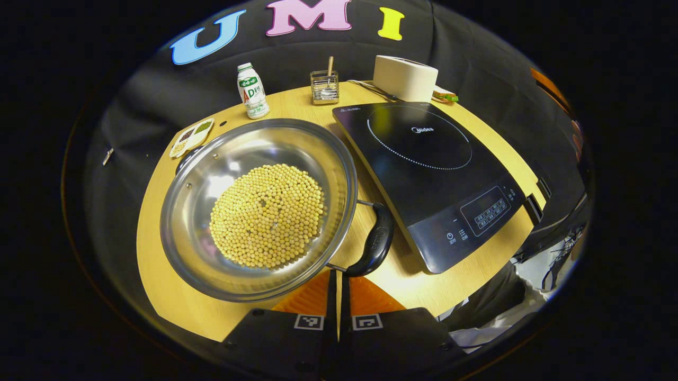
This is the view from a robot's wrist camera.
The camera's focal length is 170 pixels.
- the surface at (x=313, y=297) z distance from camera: 9 cm
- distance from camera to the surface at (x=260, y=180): 25 cm
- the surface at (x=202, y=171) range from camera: 22 cm
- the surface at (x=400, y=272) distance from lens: 18 cm
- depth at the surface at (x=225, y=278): 15 cm
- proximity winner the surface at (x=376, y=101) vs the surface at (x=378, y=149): the surface at (x=378, y=149)
